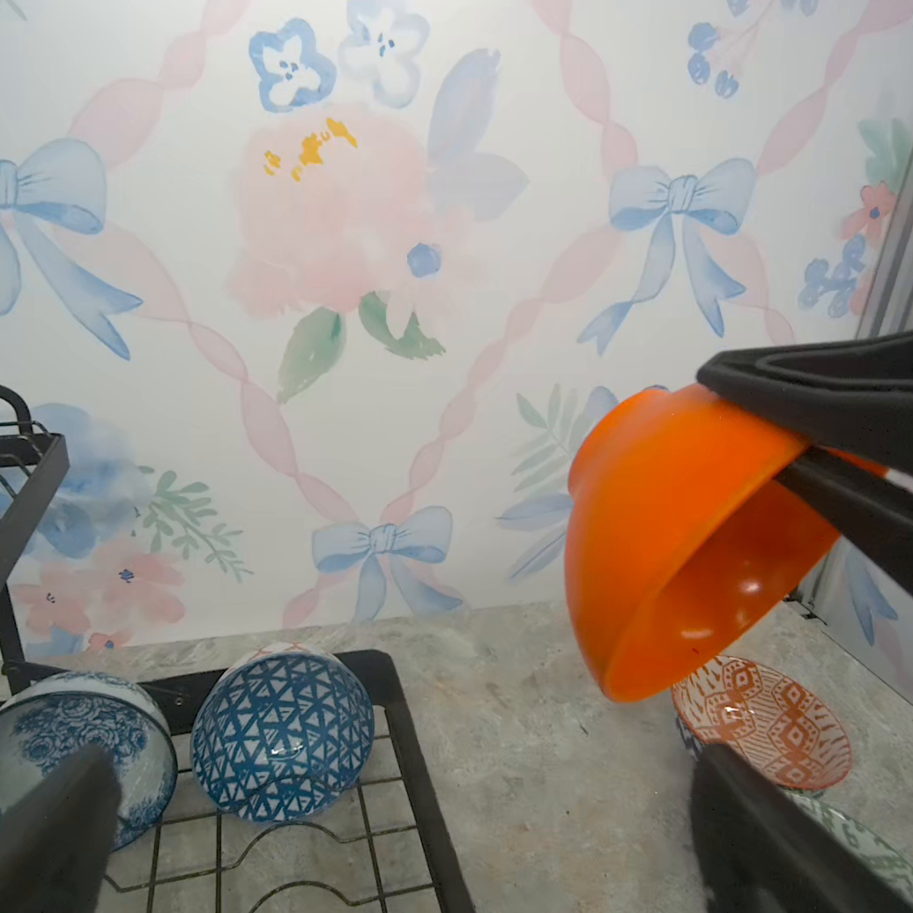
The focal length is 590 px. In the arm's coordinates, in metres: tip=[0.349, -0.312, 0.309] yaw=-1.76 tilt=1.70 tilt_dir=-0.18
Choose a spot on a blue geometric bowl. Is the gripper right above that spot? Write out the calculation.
Blue geometric bowl: pixel (285, 725)
Going straight down, the gripper lands: below the image
Offset right in the image: about -0.063 m
Offset up in the image: about 0.246 m
Image right, in the arm's axes = (cos(yaw), sin(yaw)) = (cos(-1.76), sin(-1.76)) = (-0.188, -0.982)
Image up, in the arm's axes = (-sin(yaw), cos(yaw)) = (0.982, -0.188)
Move = offset right * image right + offset up * image up = -0.063 * (-0.188, -0.982) + 0.246 * (0.982, -0.188) = (0.253, 0.016) m
New position = tip + move = (0.349, -0.312) + (0.253, 0.016) = (0.602, -0.296) m
Length of the move = sqrt(0.253^2 + 0.016^2) = 0.254 m
Lined up (within 0.02 m)? 0.254 >= 0.02, so no
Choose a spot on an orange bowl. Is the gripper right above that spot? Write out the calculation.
Orange bowl: pixel (691, 542)
Going straight down, the gripper lands: below the image
Offset right in the image: about 0.068 m
Offset up in the image: about 0.052 m
Image right, in the arm's axes = (cos(yaw), sin(yaw)) = (cos(-1.76), sin(-1.76)) = (-0.188, -0.982)
Image up, in the arm's axes = (-sin(yaw), cos(yaw)) = (0.982, -0.188)
Move = offset right * image right + offset up * image up = 0.068 * (-0.188, -0.982) + 0.052 * (0.982, -0.188) = (0.038, -0.077) m
New position = tip + move = (0.349, -0.312) + (0.038, -0.077) = (0.387, -0.389) m
Length of the move = sqrt(0.038^2 + (-0.077)^2) = 0.086 m
Lined up (within 0.02 m)? 0.086 >= 0.02, so no
